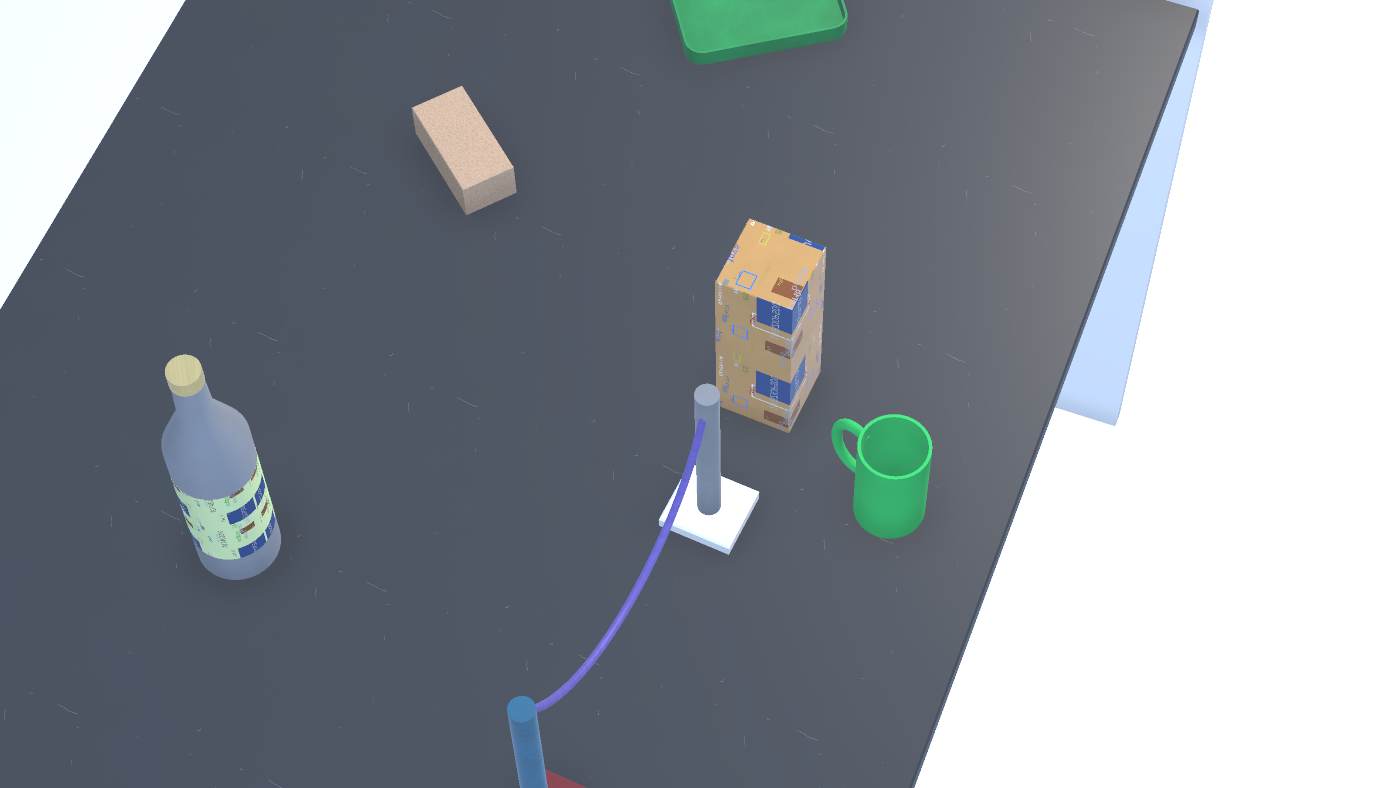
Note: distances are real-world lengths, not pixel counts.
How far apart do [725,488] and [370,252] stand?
43.4 centimetres

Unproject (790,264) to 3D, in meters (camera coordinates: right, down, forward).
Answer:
(0.079, -0.112, 2.471)

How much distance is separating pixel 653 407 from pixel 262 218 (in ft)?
1.434

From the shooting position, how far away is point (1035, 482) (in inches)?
139.73

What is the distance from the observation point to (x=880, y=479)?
2482mm

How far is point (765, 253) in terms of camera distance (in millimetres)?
2477

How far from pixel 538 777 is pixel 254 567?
1.260 ft

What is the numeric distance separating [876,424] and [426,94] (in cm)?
62.6

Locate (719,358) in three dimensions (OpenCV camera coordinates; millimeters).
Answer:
(18, -32, 2569)

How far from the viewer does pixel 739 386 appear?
2595 millimetres

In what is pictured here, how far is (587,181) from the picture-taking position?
9.106 feet

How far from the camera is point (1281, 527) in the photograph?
351.3cm

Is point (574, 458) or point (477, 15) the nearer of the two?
point (574, 458)

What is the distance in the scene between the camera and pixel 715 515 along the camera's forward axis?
2.568 metres

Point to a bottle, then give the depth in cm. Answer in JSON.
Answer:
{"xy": [218, 477], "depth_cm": 239.9}

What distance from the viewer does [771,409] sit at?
2605 millimetres

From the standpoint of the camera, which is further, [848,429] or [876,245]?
[876,245]

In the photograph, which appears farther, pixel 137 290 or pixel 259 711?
pixel 137 290
